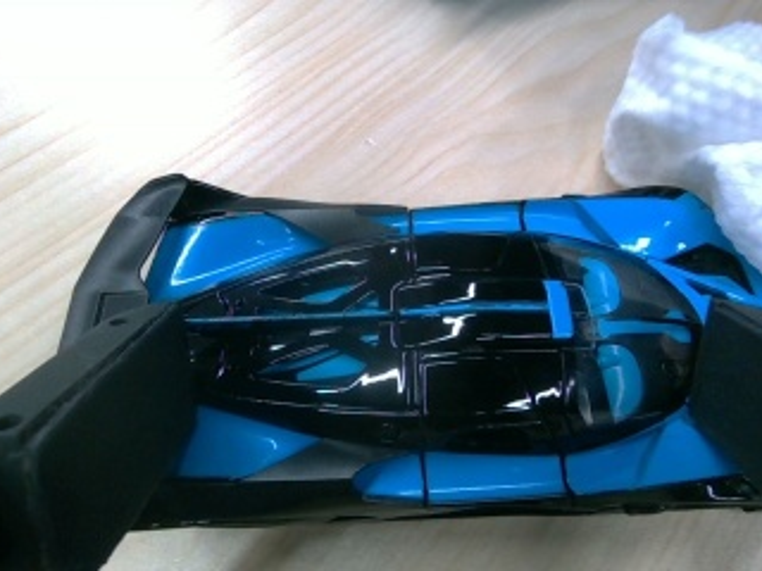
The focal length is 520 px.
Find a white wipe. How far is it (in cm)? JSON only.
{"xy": [725, 132], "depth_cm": 11.2}
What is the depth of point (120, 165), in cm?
15.6
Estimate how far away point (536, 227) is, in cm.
9.8
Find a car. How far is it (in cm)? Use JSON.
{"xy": [444, 350], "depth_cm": 8.4}
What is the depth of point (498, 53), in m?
0.178
